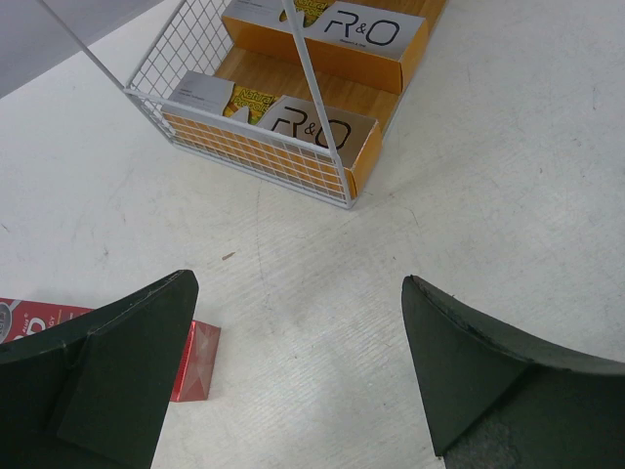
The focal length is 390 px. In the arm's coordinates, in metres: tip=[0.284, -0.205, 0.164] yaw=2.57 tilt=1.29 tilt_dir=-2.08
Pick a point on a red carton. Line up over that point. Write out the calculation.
Red carton: pixel (22, 318)
Where the gripper would land: (346, 338)
Error right in the picture ~ -0.256 m
Error up in the picture ~ 0.015 m
Picture right, in the arm's axes = (cos(yaw), sin(yaw)) = (cos(2.57), sin(2.57)) = (-0.841, 0.541)
Picture up, in the arm's axes = (-sin(yaw), cos(yaw)) = (-0.541, -0.841)
Move = error right * picture right + error up * picture up = -0.256 * (-0.841, 0.541) + 0.015 * (-0.541, -0.841) = (0.207, -0.151) m
Target = tip + move = (0.284, -0.205) + (0.207, -0.151) = (0.491, -0.356) m
Length of the move = sqrt(0.207**2 + (-0.151)**2) = 0.256 m
Already lined up (within 0.02 m)? 0.256 >= 0.02, so no
